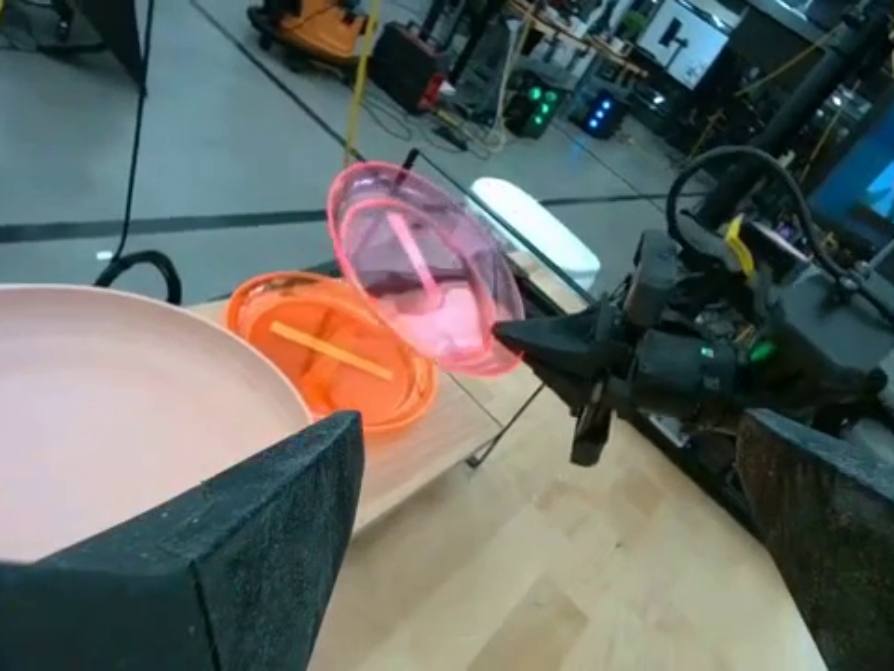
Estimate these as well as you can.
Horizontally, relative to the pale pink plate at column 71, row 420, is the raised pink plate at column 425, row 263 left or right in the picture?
right

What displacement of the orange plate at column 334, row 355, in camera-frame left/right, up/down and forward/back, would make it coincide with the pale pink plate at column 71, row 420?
left by 3.0 inches, down by 1.0 inches, back by 6.4 inches

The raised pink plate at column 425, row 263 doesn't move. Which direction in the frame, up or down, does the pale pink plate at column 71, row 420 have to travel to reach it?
up

